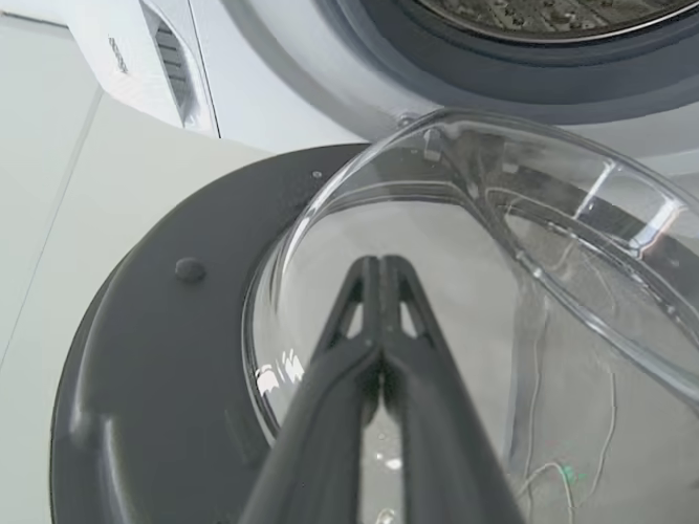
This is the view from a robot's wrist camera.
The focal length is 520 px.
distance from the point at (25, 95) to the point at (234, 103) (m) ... 1.311
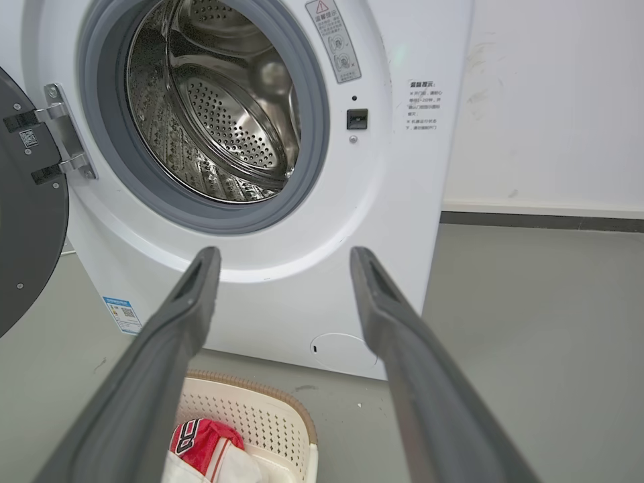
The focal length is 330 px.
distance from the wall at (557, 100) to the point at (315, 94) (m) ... 0.759
